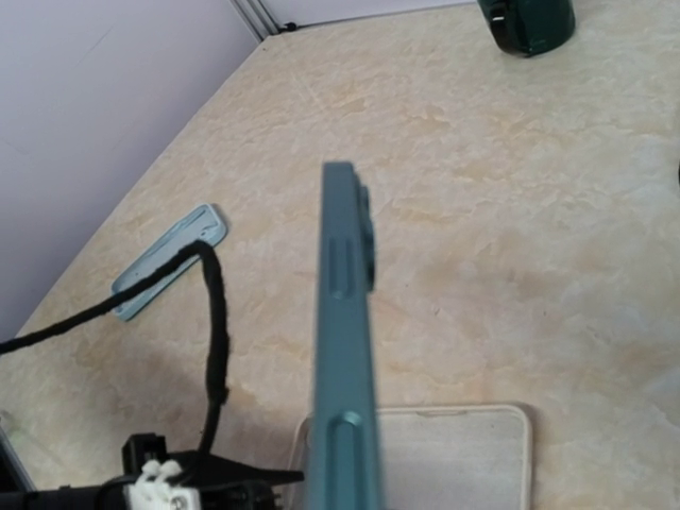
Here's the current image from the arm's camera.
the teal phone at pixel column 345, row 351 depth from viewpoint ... 7.5 centimeters.
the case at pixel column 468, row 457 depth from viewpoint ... 29.1 centimeters.
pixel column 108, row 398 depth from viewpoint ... 48.3 centimeters.
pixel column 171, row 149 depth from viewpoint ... 77.7 centimeters.
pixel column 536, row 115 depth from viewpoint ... 43.8 centimeters.
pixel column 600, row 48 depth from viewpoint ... 45.1 centimeters.
